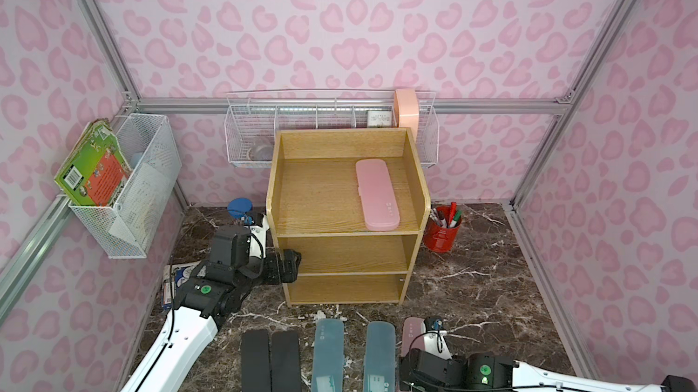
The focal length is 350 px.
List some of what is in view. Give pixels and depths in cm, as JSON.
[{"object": "red pen cup", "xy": [439, 235], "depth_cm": 105.8}]
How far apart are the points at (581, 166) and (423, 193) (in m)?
0.589
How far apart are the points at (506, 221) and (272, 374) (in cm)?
89.5
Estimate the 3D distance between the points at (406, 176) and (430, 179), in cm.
39.9
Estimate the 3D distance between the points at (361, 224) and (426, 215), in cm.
13.7
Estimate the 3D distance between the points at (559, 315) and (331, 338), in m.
0.645
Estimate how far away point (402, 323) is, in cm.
94.1
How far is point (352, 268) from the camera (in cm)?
86.0
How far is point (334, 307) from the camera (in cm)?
98.1
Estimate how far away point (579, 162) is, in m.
0.974
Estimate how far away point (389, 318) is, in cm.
95.8
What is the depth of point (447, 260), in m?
1.085
